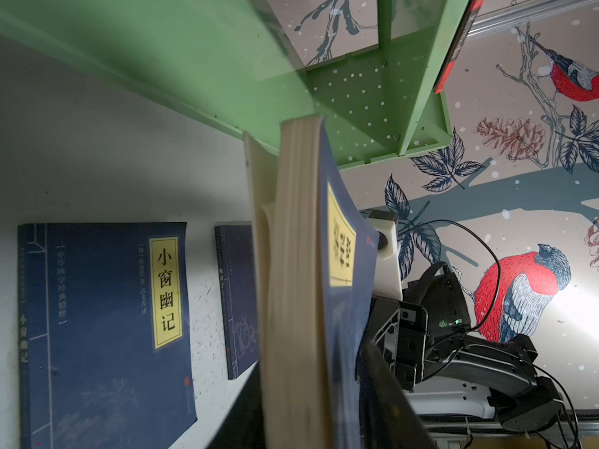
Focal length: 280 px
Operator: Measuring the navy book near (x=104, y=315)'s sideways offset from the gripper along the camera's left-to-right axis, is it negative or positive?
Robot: Negative
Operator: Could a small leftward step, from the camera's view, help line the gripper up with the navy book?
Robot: Yes
